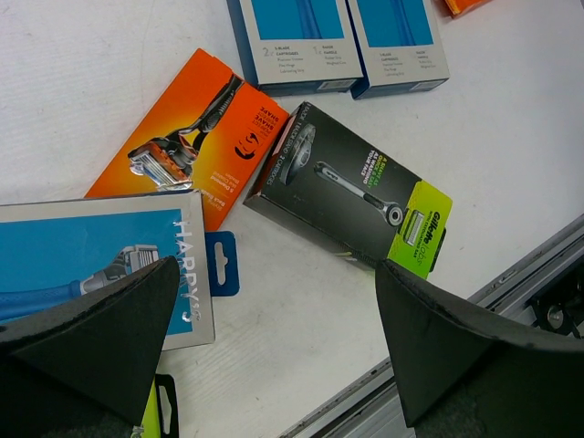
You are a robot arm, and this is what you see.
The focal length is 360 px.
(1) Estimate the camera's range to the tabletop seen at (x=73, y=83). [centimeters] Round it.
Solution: Its depth is about 30 centimeters.
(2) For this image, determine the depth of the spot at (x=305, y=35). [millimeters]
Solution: About 339 millimeters from the camera.
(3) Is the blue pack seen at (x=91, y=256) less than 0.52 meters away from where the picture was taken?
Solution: Yes
